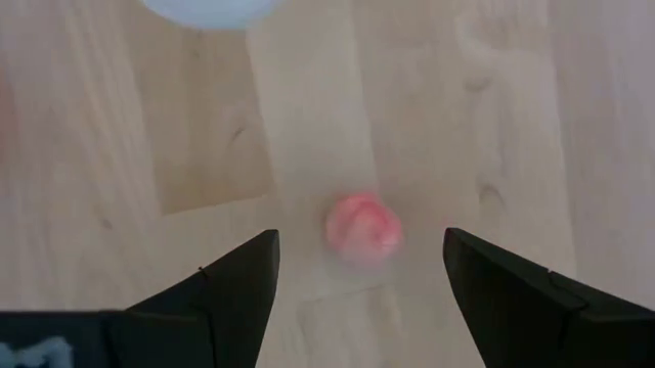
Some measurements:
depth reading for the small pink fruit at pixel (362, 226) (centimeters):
13.4
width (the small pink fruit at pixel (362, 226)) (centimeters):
3.1
